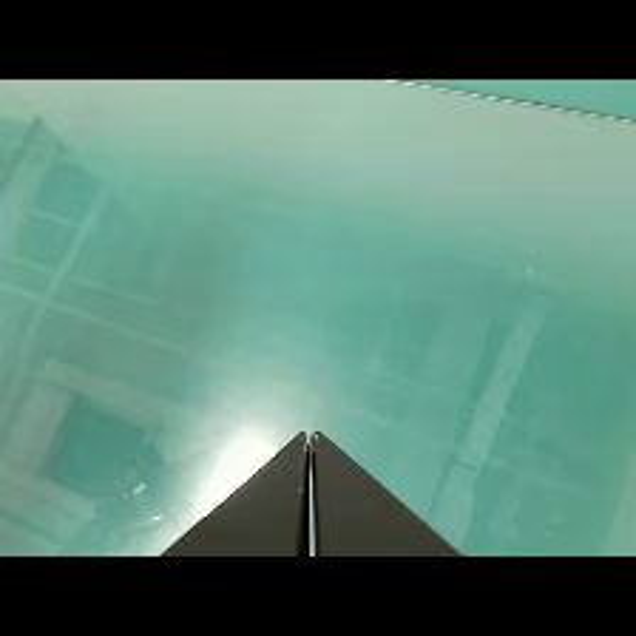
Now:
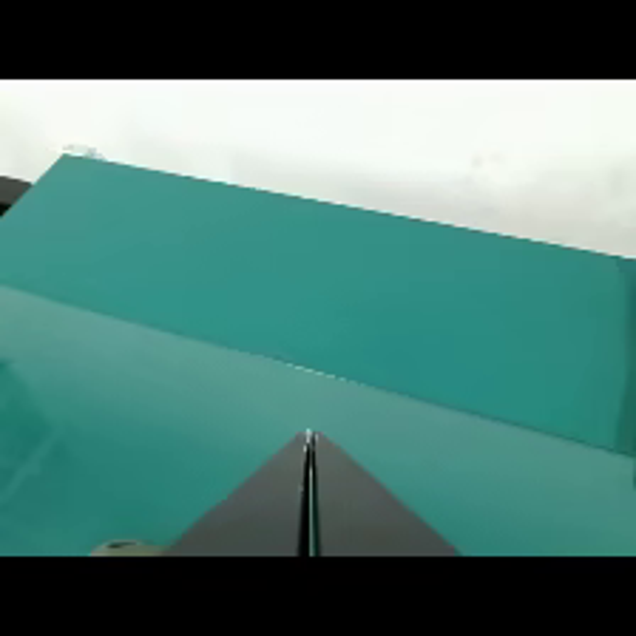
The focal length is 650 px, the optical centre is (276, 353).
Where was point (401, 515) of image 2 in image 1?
on the gripper
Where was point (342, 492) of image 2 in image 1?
on the gripper
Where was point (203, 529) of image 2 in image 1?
on the gripper
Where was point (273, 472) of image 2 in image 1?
on the gripper
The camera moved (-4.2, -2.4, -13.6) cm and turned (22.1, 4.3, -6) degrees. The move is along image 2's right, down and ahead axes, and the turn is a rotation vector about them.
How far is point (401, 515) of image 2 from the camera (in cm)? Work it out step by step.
Same point in image 1: it moves with the camera, so can't triangulate
Depth ≈ 12.0 cm
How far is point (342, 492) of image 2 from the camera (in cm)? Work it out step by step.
Same point in image 1: it moves with the camera, so can't triangulate
Depth ≈ 13.1 cm
